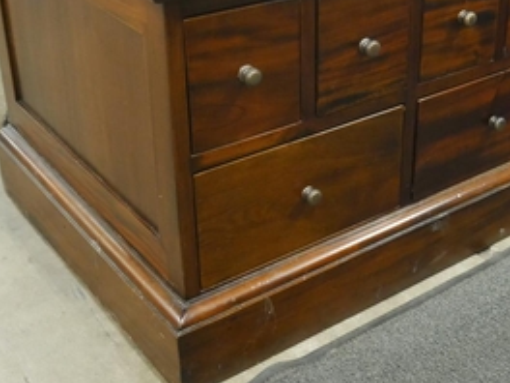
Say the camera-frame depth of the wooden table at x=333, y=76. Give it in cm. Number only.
174.4
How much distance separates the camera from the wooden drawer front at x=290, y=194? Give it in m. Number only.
1.764
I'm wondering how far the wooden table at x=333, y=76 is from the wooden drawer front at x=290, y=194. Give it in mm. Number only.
165
